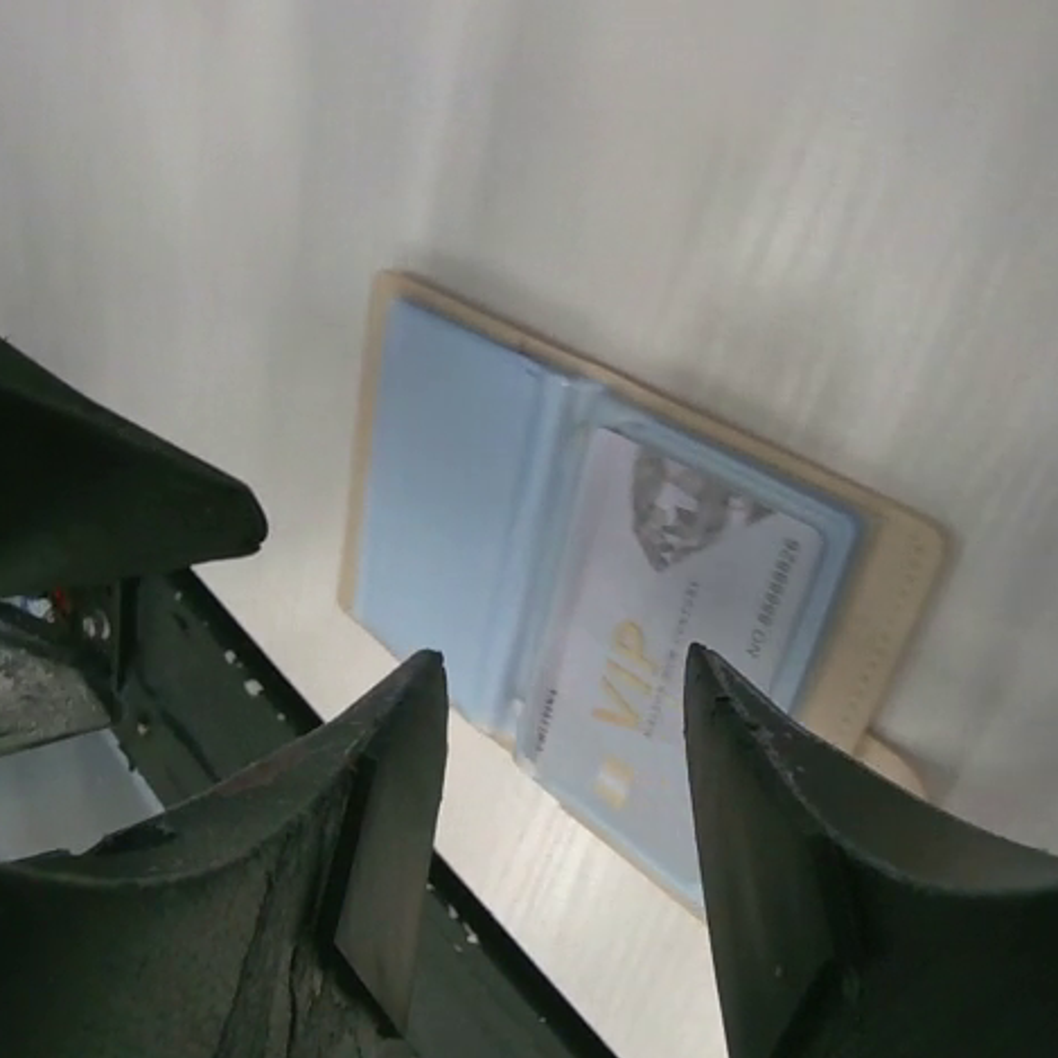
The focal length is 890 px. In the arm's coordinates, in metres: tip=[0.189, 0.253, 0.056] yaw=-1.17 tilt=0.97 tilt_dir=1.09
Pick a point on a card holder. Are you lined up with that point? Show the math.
Card holder: at (560, 524)
Going straight down, the gripper lands at: (702, 624)
Gap right in the image ≈ -0.038 m
Gap up in the image ≈ 0.016 m
Image right, in the arm's axes = (cos(yaw), sin(yaw)) = (cos(-1.17), sin(-1.17)) = (0.390, -0.921)
Image up, in the arm's axes = (-sin(yaw), cos(yaw)) = (0.921, 0.390)
Move = gap right * image right + gap up * image up = -0.038 * (0.390, -0.921) + 0.016 * (0.921, 0.390) = (0.000, 0.041) m
Goal = tip + move = (0.189, 0.253) + (0.000, 0.041) = (0.189, 0.294) m
Length of the move = sqrt(0.000^2 + 0.041^2) = 0.041 m
Lined up (within 0.02 m)? 0.041 >= 0.02, so no
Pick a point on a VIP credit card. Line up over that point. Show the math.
VIP credit card: at (682, 562)
Going straight down, the gripper lands at: (702, 624)
Gap right in the image ≈ -0.005 m
Gap up in the image ≈ 0.012 m
Image right, in the arm's axes = (cos(yaw), sin(yaw)) = (cos(-1.17), sin(-1.17)) = (0.390, -0.921)
Image up, in the arm's axes = (-sin(yaw), cos(yaw)) = (0.921, 0.390)
Move = gap right * image right + gap up * image up = -0.005 * (0.390, -0.921) + 0.012 * (0.921, 0.390) = (0.009, 0.009) m
Goal = tip + move = (0.189, 0.253) + (0.009, 0.009) = (0.198, 0.262) m
Length of the move = sqrt(0.009^2 + 0.009^2) = 0.013 m
Lined up to begin with (within 0.02 m)? 0.013 < 0.02, so yes
